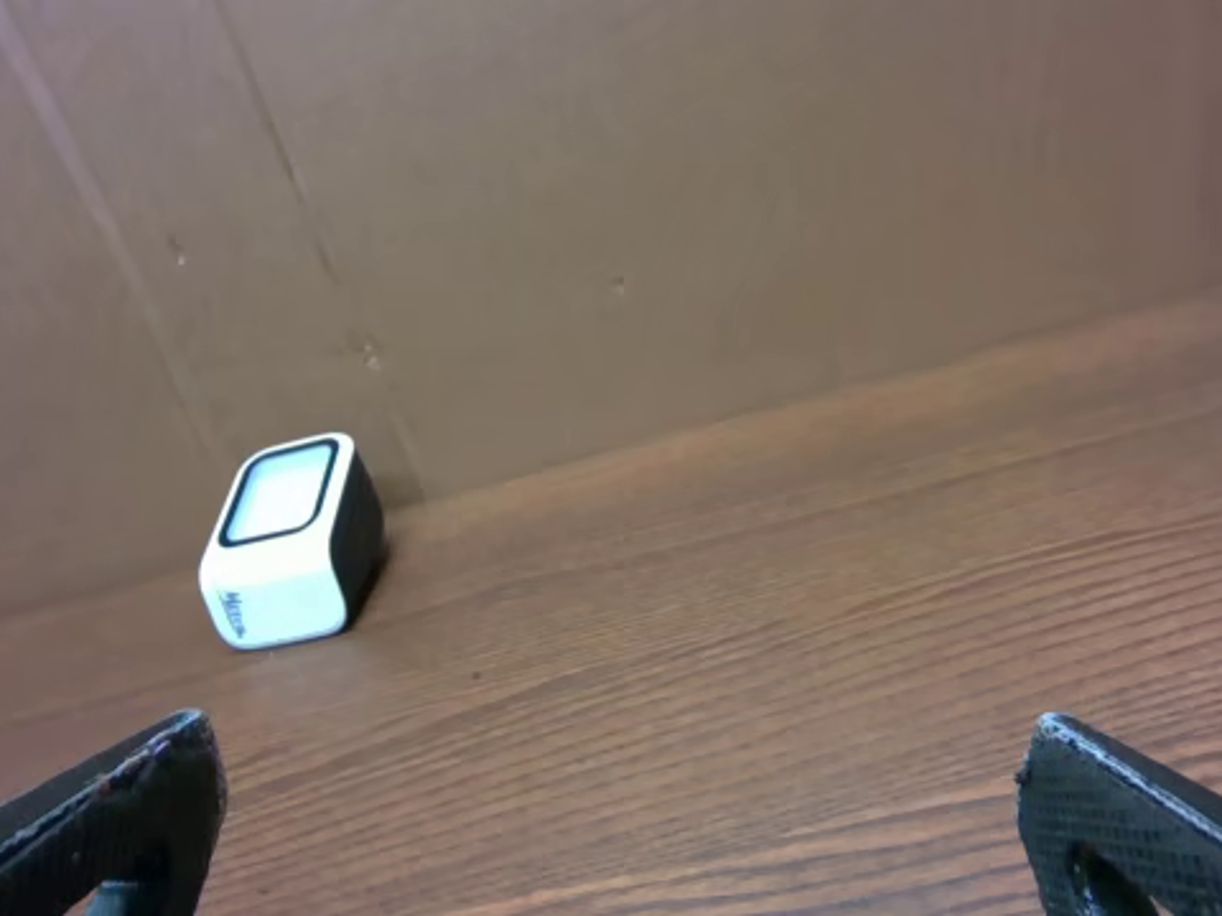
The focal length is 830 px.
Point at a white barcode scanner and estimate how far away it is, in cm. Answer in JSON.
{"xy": [299, 538], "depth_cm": 49.7}
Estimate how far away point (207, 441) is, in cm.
63.8
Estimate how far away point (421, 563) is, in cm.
56.0
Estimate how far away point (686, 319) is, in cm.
60.8
